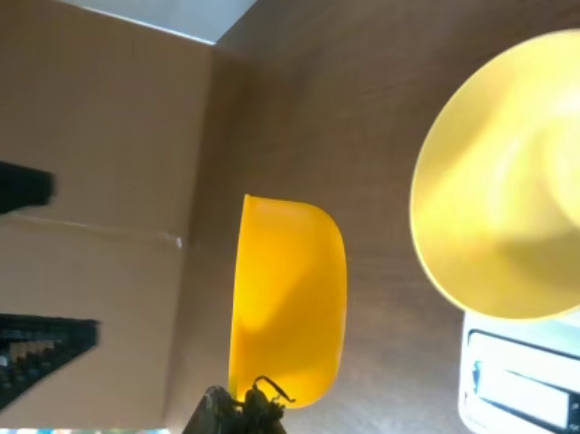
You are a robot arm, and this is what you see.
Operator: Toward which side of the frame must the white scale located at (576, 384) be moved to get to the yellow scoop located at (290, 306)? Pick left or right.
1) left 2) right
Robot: 1
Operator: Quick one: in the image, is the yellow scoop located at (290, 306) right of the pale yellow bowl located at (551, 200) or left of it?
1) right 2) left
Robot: 2
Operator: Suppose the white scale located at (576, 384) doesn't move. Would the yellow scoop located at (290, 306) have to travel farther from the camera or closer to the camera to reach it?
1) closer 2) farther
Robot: 2
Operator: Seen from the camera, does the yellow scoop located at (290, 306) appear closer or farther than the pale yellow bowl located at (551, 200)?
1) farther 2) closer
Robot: 2
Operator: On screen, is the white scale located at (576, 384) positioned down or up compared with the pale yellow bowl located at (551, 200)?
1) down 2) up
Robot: 1
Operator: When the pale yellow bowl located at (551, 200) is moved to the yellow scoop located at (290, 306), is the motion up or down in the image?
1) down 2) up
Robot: 1
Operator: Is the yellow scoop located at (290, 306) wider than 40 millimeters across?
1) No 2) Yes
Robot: 1
